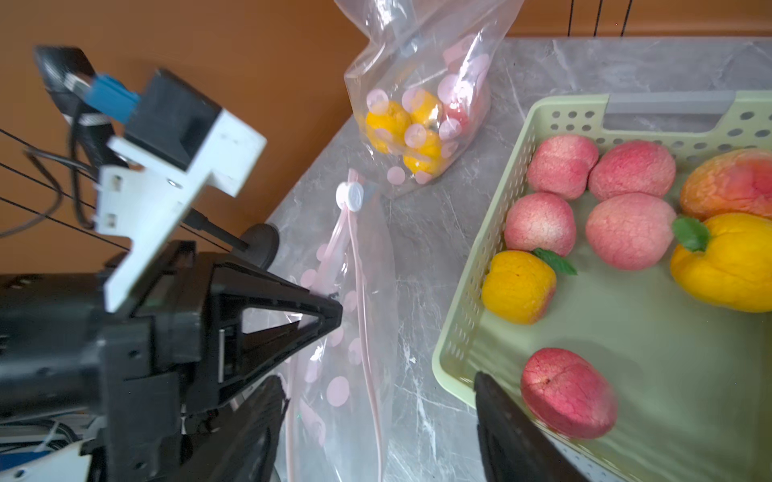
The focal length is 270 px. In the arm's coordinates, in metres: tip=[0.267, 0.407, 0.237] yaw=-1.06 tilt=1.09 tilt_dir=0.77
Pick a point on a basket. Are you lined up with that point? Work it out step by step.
Basket: at (460, 333)
Going straight down, the gripper lands at: (475, 409)
Offset right in the image ~ 0.004 m
Offset up in the image ~ 0.055 m
Image right, in the arm's axes = (cos(yaw), sin(yaw)) = (cos(-1.06), sin(-1.06)) = (0.489, -0.872)
Image up, in the arm's axes = (-sin(yaw), cos(yaw)) = (0.872, 0.489)
Move = offset right * image right + offset up * image up = 0.004 * (0.489, -0.872) + 0.055 * (0.872, 0.489) = (0.050, 0.023) m
Goal = tip + move = (0.267, 0.407) + (0.050, 0.023) = (0.317, 0.430) m
Distance to move = sqrt(0.050**2 + 0.023**2) = 0.055 m
Lined up (within 0.02 m)? 0.055 >= 0.02, so no
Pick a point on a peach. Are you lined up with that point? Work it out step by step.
Peach: at (568, 393)
Going straight down, the gripper lands at: (475, 409)
Offset right in the image ~ 0.075 m
Offset up in the image ~ 0.009 m
Image right, in the arm's axes = (cos(yaw), sin(yaw)) = (cos(-1.06), sin(-1.06)) = (0.489, -0.872)
Image up, in the arm's axes = (-sin(yaw), cos(yaw)) = (0.872, 0.489)
Move = offset right * image right + offset up * image up = 0.075 * (0.489, -0.872) + 0.009 * (0.872, 0.489) = (0.045, -0.061) m
Goal = tip + move = (0.267, 0.407) + (0.045, -0.061) = (0.312, 0.346) m
Distance to move = sqrt(0.045**2 + (-0.061)**2) = 0.076 m
Lined up (within 0.02 m)? 0.076 >= 0.02, so no
